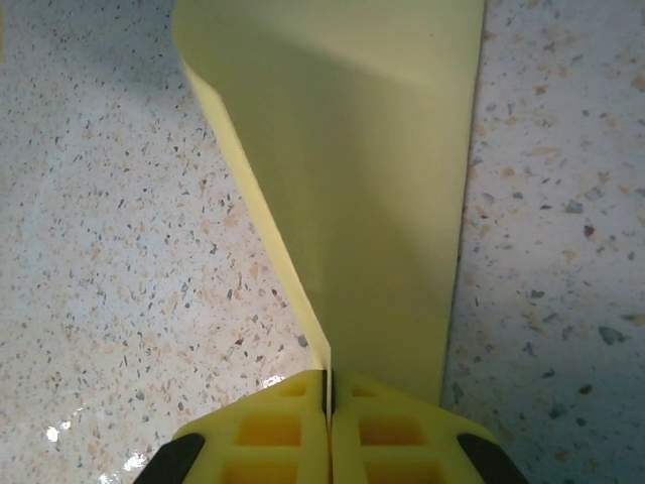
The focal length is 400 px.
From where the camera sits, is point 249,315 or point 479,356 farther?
point 249,315

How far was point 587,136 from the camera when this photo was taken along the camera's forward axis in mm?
84

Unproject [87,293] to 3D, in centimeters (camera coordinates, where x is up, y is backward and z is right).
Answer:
(-2.0, -16.4, -9.9)

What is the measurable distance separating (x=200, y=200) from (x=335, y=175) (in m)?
0.06

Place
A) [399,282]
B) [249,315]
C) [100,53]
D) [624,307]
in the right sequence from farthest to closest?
[100,53] → [249,315] → [399,282] → [624,307]

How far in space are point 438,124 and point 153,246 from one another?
110 mm

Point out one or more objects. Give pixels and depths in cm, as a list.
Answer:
- paper (373, 172): 10.6 cm

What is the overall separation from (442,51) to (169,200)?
106 mm

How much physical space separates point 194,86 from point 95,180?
0.217ft

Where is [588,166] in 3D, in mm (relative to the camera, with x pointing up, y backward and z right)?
(17, -83, 56)

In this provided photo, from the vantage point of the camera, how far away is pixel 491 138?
9.4 cm

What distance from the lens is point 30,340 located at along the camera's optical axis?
0.590 ft

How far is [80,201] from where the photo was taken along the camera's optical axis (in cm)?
17.9

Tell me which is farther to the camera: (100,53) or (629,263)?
(100,53)

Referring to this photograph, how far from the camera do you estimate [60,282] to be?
17.6cm

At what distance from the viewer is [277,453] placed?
0.06 metres

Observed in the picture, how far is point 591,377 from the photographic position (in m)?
0.08

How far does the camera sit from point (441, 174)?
0.320ft
